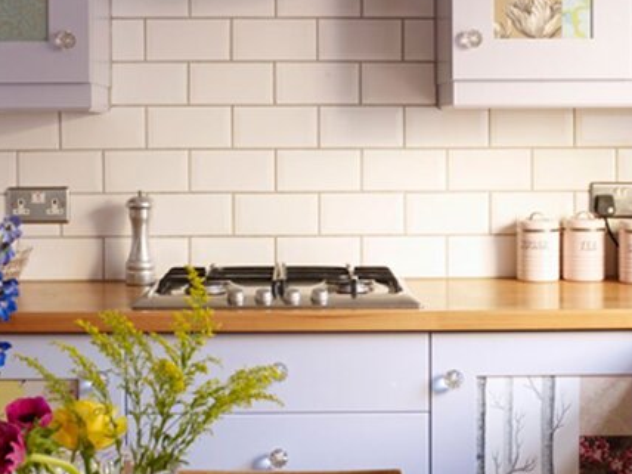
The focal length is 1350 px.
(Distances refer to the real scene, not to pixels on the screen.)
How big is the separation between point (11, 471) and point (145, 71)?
234 cm

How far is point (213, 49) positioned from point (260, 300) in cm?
83

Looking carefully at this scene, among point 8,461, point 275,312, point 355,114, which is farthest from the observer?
point 355,114

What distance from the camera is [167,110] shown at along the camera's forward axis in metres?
3.43

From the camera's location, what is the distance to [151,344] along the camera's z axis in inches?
112

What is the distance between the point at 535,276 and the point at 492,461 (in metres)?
0.64

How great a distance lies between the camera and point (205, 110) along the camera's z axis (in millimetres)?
3431

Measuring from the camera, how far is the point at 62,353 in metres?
2.81

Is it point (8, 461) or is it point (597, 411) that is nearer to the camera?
point (8, 461)

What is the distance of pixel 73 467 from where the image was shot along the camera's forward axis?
1.19 meters

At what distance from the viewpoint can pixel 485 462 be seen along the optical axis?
285 centimetres

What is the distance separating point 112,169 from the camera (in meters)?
3.45

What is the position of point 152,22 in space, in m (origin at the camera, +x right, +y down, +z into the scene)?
(-0.41, -0.54, 3.42)

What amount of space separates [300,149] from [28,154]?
692mm

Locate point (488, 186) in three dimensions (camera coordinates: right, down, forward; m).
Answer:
(0.44, -0.13, 3.46)

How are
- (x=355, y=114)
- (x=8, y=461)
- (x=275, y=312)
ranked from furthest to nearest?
1. (x=355, y=114)
2. (x=275, y=312)
3. (x=8, y=461)

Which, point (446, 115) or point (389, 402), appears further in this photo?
point (446, 115)

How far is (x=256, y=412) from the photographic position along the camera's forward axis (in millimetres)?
2839

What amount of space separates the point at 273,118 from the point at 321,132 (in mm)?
125

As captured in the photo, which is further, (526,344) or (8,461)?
(526,344)

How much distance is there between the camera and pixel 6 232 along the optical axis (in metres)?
1.16

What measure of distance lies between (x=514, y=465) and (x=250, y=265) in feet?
3.07

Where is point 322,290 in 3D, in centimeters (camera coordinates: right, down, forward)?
(1, 11, 289)
